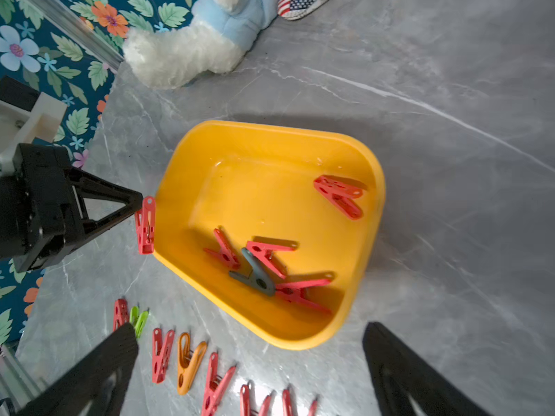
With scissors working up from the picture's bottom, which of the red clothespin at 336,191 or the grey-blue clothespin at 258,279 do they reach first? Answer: the grey-blue clothespin
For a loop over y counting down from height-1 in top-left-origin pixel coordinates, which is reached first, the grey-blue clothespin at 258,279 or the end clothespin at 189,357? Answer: the end clothespin
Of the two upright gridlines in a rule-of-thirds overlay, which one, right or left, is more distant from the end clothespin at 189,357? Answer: right
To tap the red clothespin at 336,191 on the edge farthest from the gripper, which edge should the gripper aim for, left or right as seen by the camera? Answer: right
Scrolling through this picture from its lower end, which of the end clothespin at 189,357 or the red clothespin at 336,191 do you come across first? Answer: the end clothespin
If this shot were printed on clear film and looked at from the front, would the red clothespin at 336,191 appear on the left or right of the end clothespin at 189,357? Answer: right
